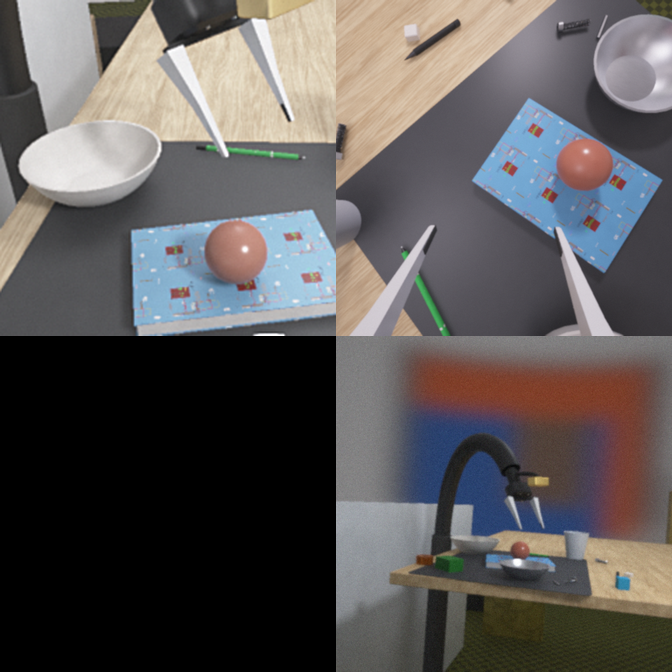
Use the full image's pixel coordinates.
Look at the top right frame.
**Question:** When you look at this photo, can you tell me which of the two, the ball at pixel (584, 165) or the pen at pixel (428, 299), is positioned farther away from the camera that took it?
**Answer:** the pen

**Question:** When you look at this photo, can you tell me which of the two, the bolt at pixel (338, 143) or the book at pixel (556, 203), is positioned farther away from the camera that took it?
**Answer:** the bolt

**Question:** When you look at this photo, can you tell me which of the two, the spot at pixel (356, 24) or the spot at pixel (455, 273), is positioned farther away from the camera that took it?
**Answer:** the spot at pixel (356, 24)

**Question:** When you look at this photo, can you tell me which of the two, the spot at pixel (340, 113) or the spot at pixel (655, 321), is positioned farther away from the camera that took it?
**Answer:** the spot at pixel (340, 113)

